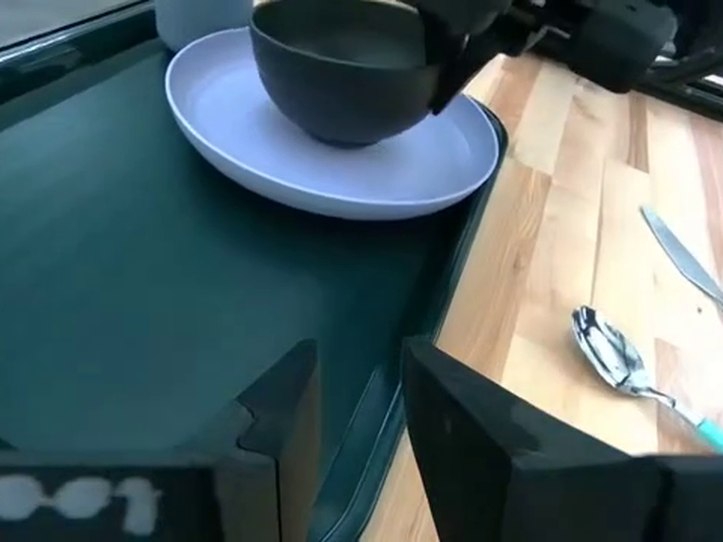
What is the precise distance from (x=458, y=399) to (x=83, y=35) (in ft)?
1.449

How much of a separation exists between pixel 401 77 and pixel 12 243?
0.237 meters

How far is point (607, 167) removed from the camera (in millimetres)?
473

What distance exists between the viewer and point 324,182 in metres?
0.342

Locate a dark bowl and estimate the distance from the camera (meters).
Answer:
[348, 76], 0.283 meters

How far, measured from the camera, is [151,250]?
0.269 meters

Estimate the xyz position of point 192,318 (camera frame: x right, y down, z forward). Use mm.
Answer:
(-88, 25, 245)

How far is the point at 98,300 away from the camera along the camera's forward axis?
238 mm

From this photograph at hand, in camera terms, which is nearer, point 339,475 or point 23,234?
point 339,475

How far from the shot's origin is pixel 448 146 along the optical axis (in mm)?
407

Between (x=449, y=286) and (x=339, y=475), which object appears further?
(x=449, y=286)

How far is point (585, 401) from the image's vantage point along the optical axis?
0.906ft

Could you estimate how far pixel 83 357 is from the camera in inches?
8.50

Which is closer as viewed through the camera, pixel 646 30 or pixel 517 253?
pixel 646 30

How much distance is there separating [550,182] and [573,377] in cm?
20.2

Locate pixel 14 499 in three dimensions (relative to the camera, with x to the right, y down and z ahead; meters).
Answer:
(-0.025, 0.017, 0.033)

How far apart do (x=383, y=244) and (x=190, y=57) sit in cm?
21.1

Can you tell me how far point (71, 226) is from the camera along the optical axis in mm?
266
